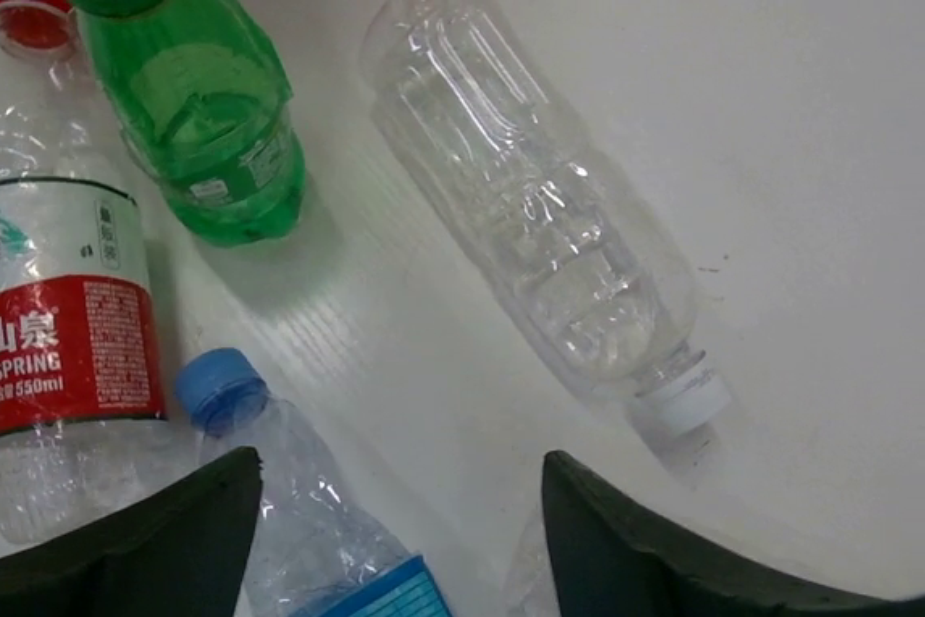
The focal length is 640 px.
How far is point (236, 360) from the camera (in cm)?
25.4
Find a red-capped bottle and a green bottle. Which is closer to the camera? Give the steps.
Red-capped bottle: pixel (76, 432), depth ≈ 22.5 cm
Green bottle: pixel (191, 73), depth ≈ 17.4 cm
Comparison: 17.4 < 22.5
Closer: green bottle
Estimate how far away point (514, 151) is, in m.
0.266
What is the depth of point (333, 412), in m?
0.278
